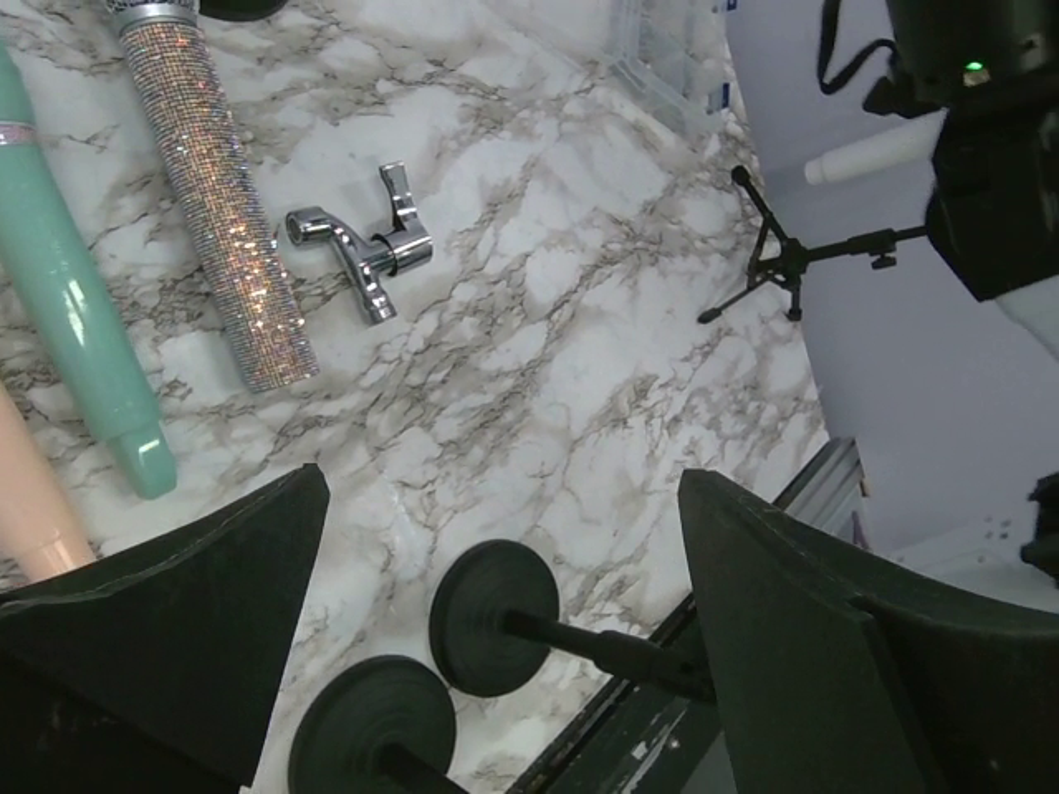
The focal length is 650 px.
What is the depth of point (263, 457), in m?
0.37
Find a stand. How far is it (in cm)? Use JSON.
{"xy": [785, 272], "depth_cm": 68.7}
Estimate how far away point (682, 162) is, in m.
0.66
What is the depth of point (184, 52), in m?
0.32
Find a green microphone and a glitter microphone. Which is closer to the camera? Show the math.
Green microphone: at (45, 257), depth: about 28.3 cm
Glitter microphone: at (174, 75), depth: about 31.3 cm
Comparison: 28.3 < 31.3
Closer: green microphone
